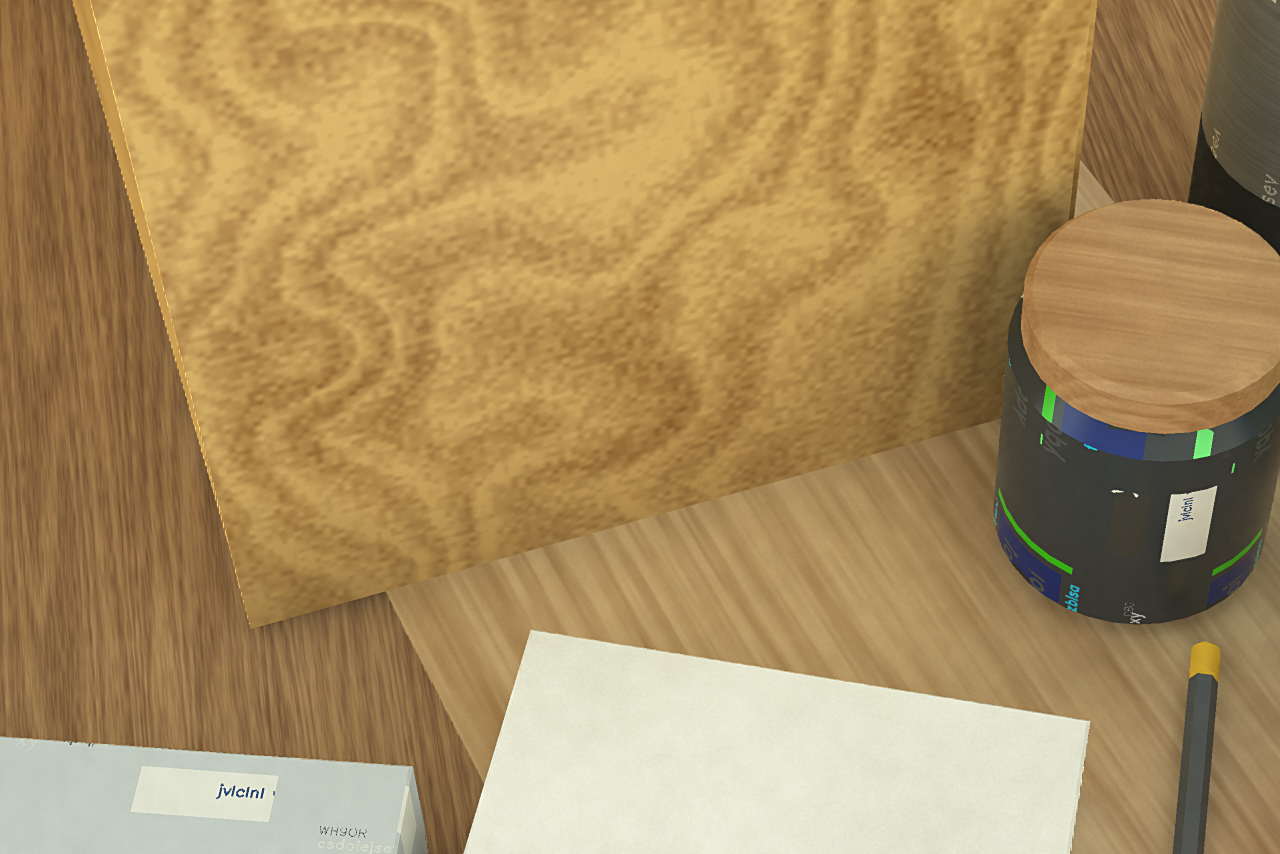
Of the surface at [177, 780] and the surface at [82, 0], is the latter farther from the camera? True or false?
Answer:
true
Quick one: depth of the jar seen at [1141, 412] (inches)? Just the number.
Answer:
27.3
Let me know whether the surface at [83, 775] is farther from the camera than 48 inches. True or false?
Answer:
false
